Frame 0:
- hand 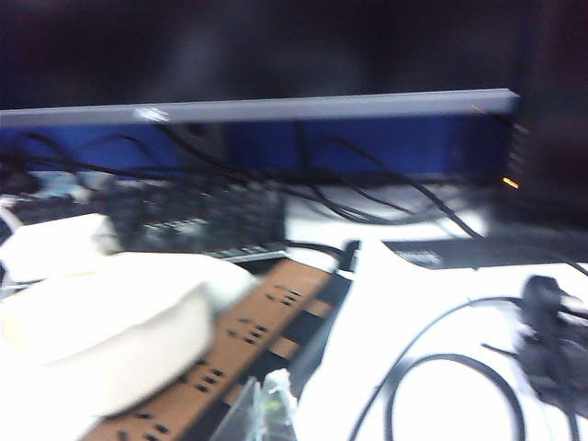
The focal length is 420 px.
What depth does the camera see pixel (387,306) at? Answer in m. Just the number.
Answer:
0.328
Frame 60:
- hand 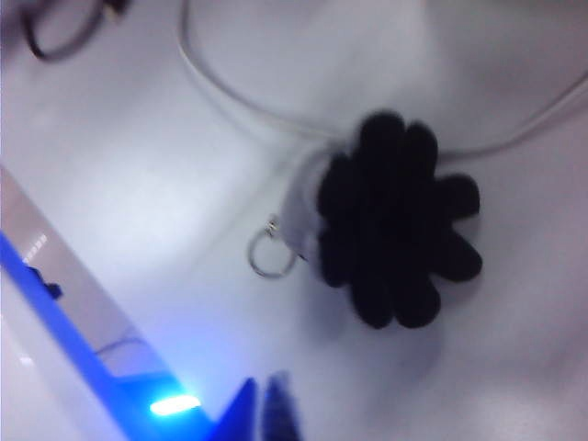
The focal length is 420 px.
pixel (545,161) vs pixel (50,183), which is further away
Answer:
pixel (50,183)
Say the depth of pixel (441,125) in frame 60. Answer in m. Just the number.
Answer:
0.197
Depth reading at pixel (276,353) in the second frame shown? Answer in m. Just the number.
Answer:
0.200
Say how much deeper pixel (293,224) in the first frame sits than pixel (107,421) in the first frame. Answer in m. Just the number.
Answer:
0.245
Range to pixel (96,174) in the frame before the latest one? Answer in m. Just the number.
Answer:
0.564
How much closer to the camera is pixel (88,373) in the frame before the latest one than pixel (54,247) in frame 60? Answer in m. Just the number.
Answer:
0.055
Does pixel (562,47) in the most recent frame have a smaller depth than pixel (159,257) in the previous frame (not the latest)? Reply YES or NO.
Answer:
YES
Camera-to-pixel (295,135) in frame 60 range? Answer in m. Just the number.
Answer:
0.219
